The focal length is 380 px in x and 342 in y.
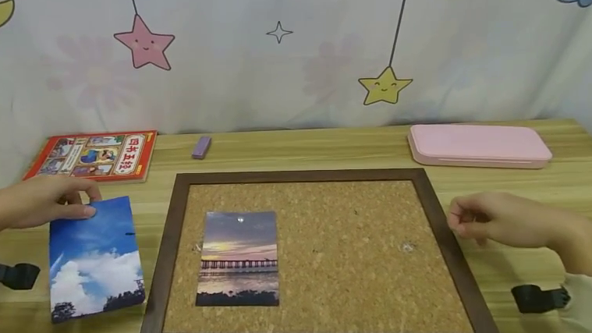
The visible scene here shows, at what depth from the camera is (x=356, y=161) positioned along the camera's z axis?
2.157 ft

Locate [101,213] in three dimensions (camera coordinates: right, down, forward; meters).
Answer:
(-0.253, 0.069, 0.471)

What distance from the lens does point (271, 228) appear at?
0.55m

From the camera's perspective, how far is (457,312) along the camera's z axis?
474mm

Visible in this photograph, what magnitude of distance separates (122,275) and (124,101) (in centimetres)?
35.8

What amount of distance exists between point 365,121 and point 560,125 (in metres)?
0.34

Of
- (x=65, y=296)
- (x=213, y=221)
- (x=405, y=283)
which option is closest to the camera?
(x=65, y=296)

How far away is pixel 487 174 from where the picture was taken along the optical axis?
63.4 centimetres

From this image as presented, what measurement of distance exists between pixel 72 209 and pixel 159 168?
0.21 metres

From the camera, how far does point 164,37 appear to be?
0.56 meters

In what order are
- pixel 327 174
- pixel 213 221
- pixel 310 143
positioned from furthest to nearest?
pixel 310 143 > pixel 327 174 > pixel 213 221

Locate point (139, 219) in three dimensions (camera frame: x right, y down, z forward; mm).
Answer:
(-231, 88, 544)

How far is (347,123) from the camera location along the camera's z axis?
0.73 metres

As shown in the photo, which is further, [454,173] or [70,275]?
[454,173]

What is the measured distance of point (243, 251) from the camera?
515 millimetres

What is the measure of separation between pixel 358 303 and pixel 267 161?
0.28 meters

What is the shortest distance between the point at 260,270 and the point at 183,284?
0.327 feet

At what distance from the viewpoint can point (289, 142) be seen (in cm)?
69.9

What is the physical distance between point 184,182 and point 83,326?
25.7cm

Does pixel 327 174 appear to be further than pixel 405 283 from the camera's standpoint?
Yes

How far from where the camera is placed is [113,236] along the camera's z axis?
0.46m

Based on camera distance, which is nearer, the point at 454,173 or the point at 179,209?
the point at 179,209

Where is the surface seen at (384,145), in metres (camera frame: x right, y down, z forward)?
(0.152, -0.042, 0.695)
